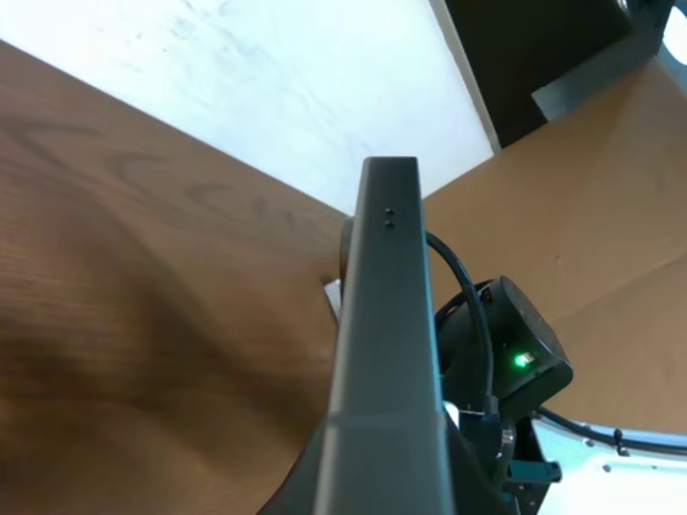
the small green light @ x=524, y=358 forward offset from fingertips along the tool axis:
12.3 cm
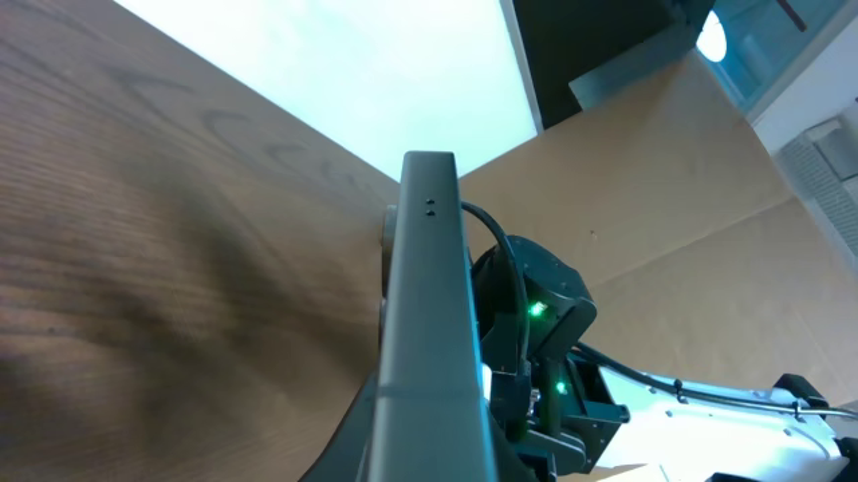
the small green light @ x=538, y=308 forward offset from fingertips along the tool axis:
12.8 cm
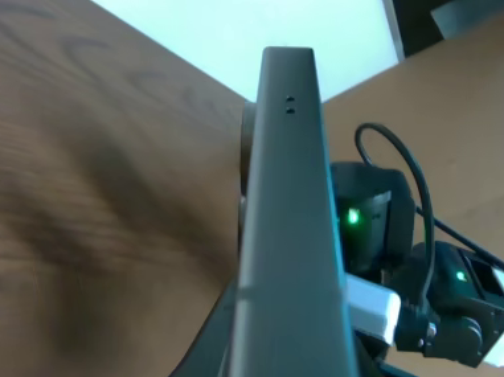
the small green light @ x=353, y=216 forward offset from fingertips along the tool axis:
14.9 cm
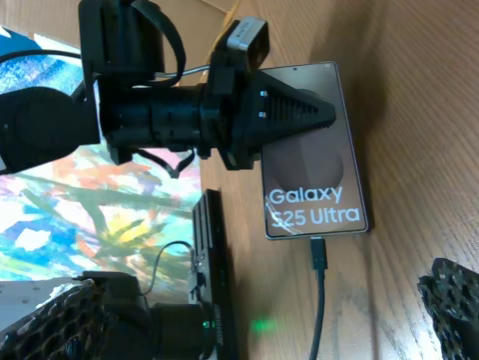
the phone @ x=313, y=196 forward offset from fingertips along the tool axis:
15.0 cm
